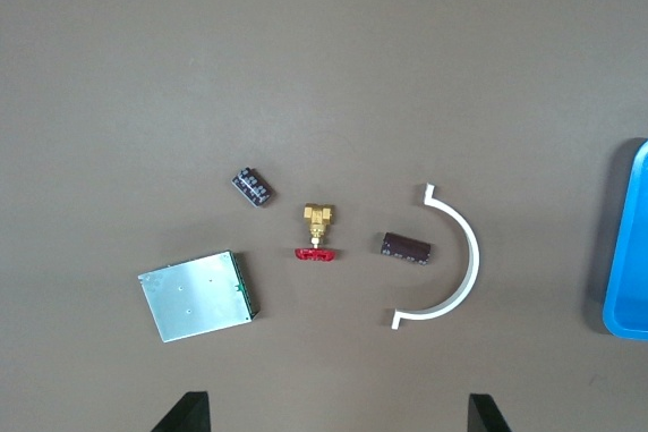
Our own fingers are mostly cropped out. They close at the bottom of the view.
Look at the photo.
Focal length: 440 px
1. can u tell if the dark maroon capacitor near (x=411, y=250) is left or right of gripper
That's right.
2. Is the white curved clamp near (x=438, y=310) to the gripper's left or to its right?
Right, no doubt.
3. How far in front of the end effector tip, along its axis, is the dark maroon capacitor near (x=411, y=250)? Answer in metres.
Something like 0.412 m.
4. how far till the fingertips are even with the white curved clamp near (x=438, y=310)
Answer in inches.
16.5 in in the pointing direction.
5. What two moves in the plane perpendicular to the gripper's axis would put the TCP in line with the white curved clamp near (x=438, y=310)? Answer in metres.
Move the gripper 0.106 m to the right and 0.052 m down.
